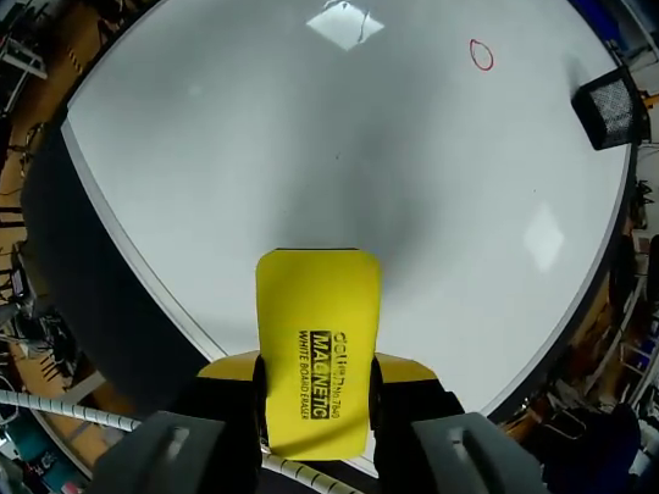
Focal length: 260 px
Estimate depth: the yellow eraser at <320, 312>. It's about 3.8 inches away.
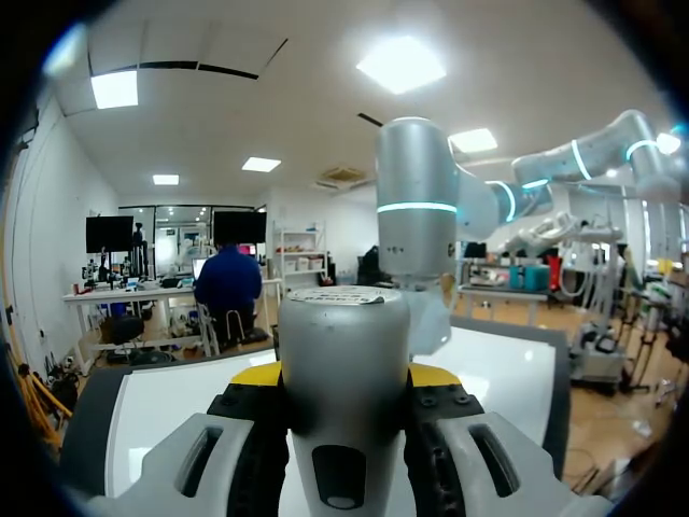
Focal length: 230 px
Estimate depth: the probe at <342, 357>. It's about 2.9 inches away.
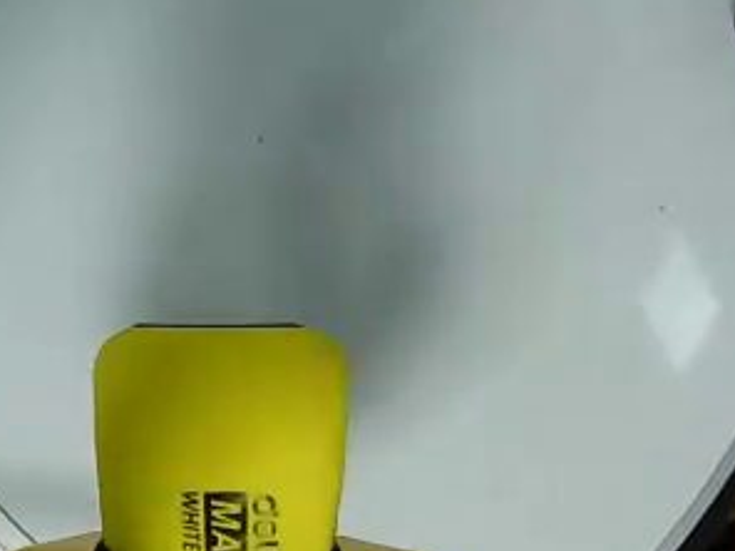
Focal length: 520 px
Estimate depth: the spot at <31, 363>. It's about 5.7 inches away.
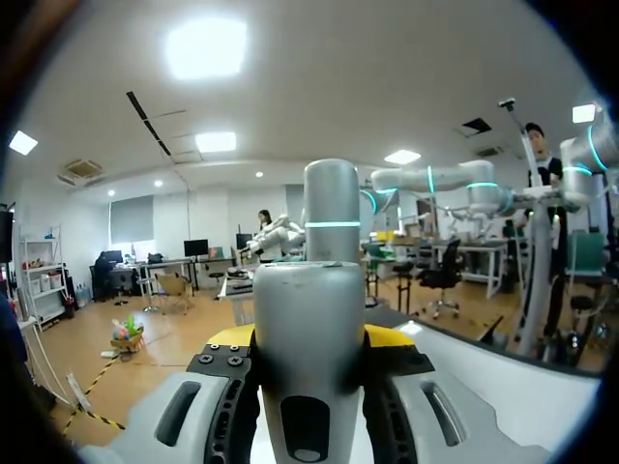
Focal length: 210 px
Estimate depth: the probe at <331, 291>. It's about 3.0 inches away.
